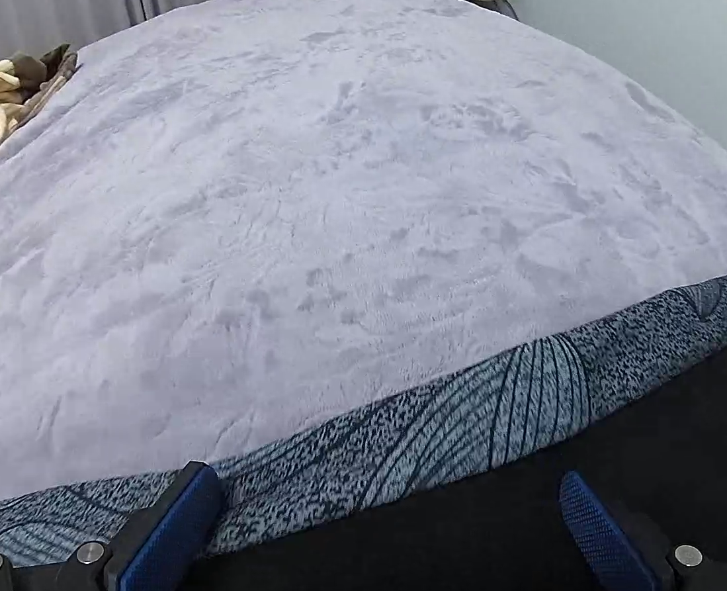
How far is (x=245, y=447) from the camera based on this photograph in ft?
0.397

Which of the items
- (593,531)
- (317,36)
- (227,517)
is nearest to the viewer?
(593,531)

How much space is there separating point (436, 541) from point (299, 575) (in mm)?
36

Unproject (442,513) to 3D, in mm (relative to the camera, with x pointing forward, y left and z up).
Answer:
(93, -20, -56)

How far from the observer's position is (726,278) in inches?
5.28

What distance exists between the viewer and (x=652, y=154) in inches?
9.08

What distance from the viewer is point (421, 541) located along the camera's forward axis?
8.9 centimetres

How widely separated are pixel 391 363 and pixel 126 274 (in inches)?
5.51

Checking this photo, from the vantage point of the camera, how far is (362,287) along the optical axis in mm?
160

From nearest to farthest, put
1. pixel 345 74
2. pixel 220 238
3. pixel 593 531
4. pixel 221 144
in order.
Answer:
1. pixel 593 531
2. pixel 220 238
3. pixel 221 144
4. pixel 345 74

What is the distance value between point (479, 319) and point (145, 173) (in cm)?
23.7

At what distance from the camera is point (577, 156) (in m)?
0.217

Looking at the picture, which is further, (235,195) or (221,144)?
(221,144)

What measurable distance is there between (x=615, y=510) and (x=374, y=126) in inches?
9.08

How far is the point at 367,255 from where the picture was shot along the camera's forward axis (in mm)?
171

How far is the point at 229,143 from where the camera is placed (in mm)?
250

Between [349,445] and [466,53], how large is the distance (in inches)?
15.05

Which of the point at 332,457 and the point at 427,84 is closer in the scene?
the point at 332,457

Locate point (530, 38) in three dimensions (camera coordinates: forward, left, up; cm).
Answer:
(40.3, -19.7, 32.7)

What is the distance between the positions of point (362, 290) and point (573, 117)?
22.6 cm

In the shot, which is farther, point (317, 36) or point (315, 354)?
point (317, 36)

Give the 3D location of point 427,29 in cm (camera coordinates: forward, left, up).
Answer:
(41.6, -7.1, 32.5)

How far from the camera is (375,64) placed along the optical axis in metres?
0.318
